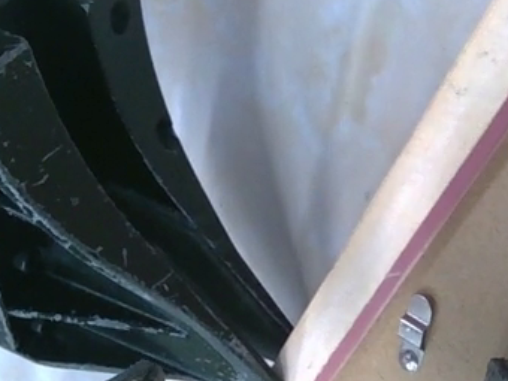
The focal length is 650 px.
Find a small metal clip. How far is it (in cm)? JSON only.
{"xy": [414, 323], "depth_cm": 16.9}
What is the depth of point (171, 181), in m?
0.174
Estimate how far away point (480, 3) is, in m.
0.146
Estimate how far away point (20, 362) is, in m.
0.446
